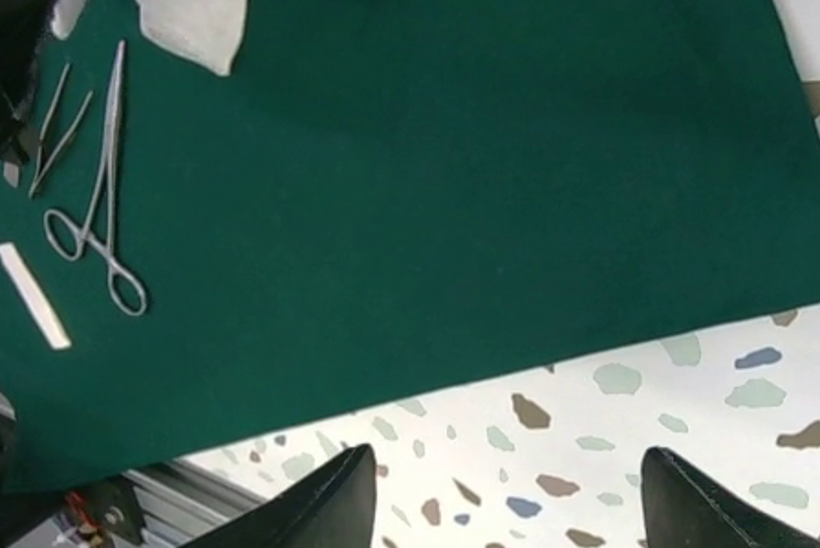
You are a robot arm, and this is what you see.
What forward advance puts the fingertips level with the green cloth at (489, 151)? Tell me briefly.
=> About 13.6cm.
How far does the green cloth sit to either side of the jaws? Tell me briefly.
=> Something like 0.7cm left.
